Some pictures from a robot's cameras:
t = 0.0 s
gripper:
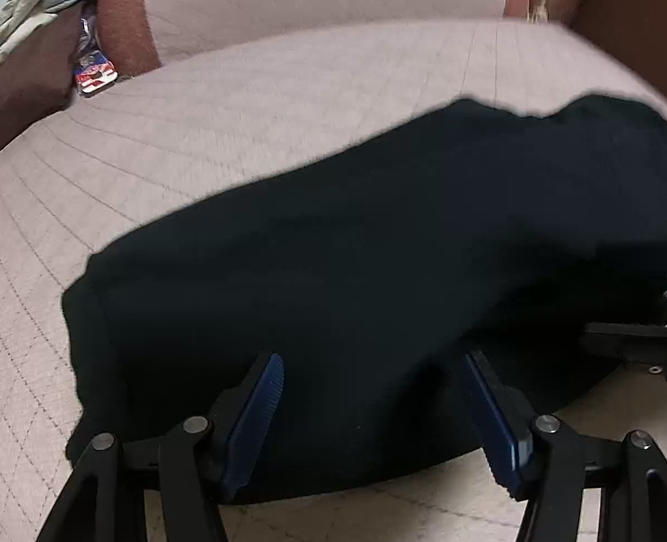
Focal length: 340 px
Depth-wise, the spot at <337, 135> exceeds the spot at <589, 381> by 12 centimeters.
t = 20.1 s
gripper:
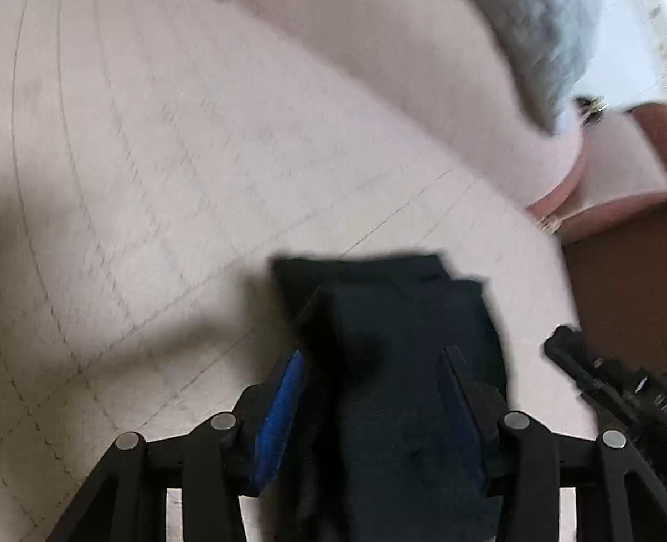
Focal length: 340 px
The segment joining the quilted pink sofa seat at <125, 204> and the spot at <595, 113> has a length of 98 centimeters.
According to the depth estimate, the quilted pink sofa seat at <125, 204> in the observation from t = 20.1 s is 15 centimeters from the camera.
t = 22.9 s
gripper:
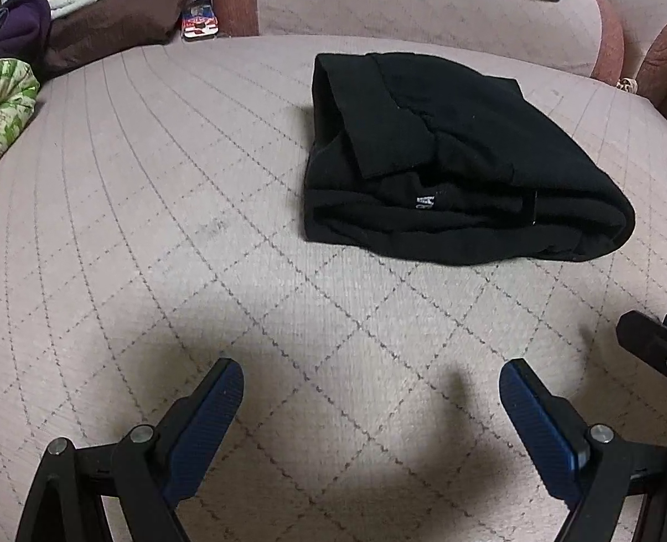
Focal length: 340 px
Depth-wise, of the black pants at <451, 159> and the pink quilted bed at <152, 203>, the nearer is the black pants.
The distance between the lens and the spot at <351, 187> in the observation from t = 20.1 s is 27 centimeters.
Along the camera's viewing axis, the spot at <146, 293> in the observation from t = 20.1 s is 15 centimeters out.
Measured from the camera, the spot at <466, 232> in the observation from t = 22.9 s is 16 centimeters away.
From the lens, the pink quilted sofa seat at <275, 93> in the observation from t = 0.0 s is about 28 centimeters away.
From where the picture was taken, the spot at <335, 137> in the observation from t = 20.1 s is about 29 centimeters away.
